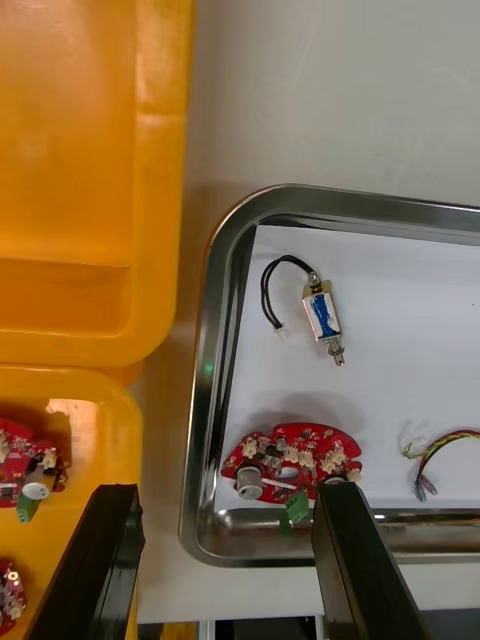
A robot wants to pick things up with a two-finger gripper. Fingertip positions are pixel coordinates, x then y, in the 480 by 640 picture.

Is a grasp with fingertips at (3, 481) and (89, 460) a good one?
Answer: Yes

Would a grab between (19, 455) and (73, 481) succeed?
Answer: Yes

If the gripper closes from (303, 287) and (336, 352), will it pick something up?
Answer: No

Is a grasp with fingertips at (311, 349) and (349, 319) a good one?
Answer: Yes

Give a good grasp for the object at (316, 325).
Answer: [[285, 322], [349, 302]]

